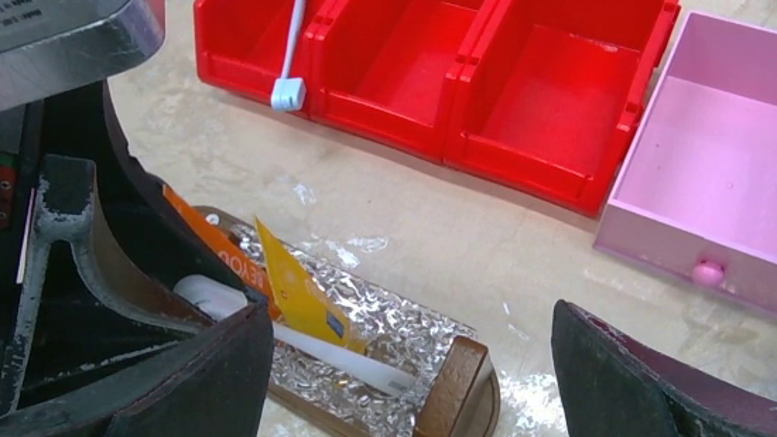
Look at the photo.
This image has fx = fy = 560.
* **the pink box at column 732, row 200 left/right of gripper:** right
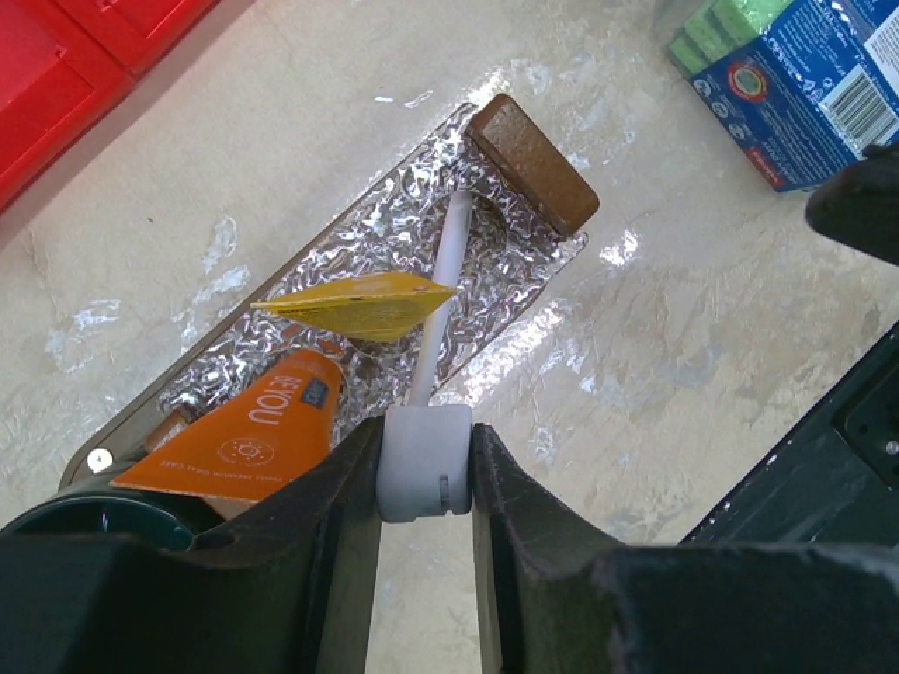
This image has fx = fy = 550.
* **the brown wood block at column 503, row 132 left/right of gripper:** right
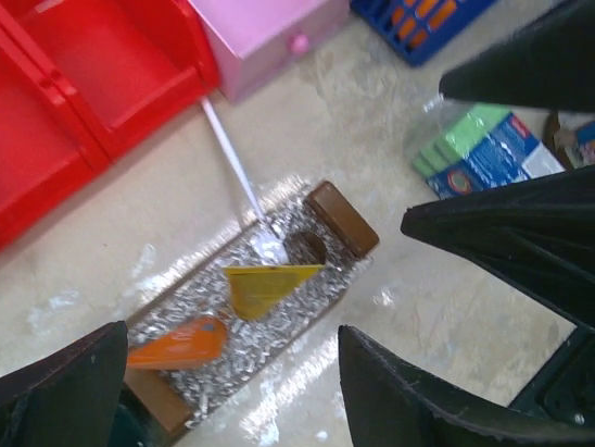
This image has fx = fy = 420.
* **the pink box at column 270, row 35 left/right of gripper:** right
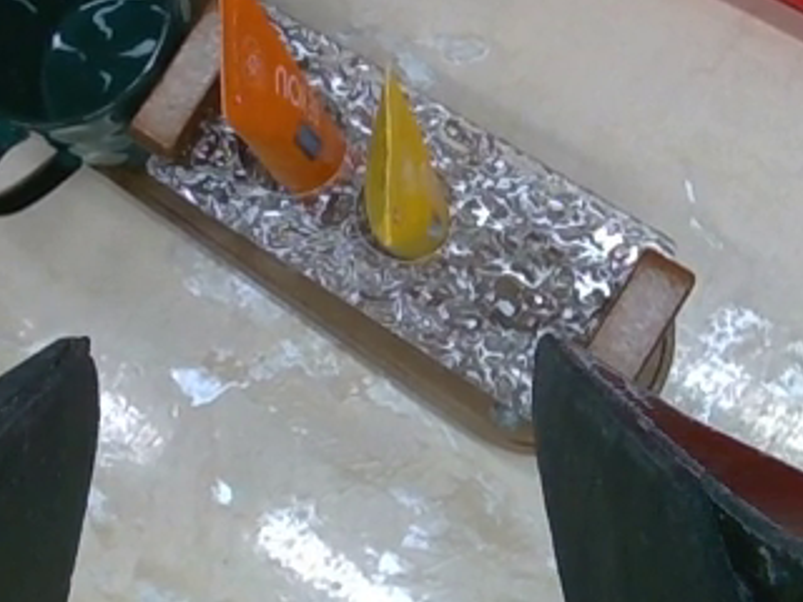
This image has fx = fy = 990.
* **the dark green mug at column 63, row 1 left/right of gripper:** left
